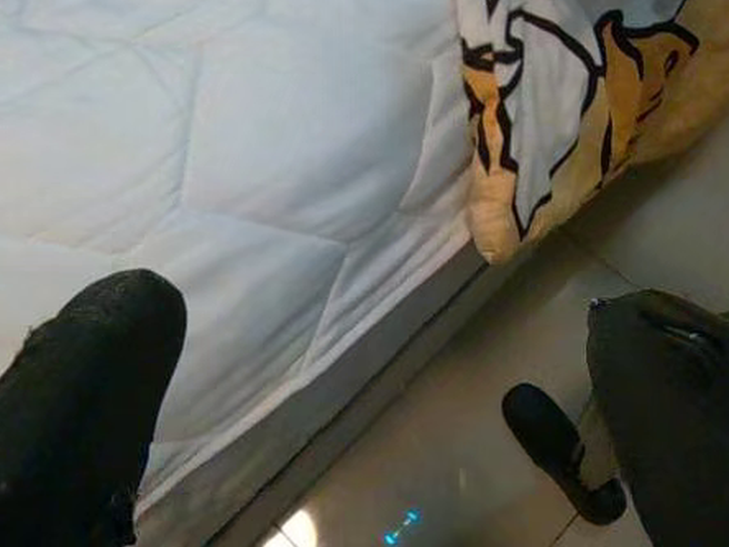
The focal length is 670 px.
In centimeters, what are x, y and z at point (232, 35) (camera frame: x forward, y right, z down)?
(32.7, -6.6, -11.8)

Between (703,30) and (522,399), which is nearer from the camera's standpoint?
(703,30)

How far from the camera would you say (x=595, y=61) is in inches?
15.35

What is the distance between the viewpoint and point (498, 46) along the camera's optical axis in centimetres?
35.3

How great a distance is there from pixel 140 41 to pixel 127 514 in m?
0.293

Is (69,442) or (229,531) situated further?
(229,531)

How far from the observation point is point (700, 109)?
0.597 meters

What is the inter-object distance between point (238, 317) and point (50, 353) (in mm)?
244

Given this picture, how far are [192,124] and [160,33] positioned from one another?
54 millimetres

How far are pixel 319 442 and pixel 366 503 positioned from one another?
28.5cm

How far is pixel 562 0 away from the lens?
374mm

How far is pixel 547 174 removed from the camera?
1.317 ft

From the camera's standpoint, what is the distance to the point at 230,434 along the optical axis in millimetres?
353

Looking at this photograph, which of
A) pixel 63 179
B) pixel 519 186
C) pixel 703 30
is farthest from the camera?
pixel 703 30

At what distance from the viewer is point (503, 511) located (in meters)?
0.836

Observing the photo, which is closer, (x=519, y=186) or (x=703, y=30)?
(x=519, y=186)

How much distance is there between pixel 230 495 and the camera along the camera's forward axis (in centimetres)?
45.6

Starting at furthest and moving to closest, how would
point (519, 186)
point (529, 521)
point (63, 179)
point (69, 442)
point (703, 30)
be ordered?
1. point (529, 521)
2. point (703, 30)
3. point (519, 186)
4. point (63, 179)
5. point (69, 442)

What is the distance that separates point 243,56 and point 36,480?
0.294 metres

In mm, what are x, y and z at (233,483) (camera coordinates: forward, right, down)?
(438, -86, 138)

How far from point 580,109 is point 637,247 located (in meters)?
0.600

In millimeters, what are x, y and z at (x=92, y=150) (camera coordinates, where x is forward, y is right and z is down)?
(302, -126, -57)

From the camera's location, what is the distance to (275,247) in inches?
12.51
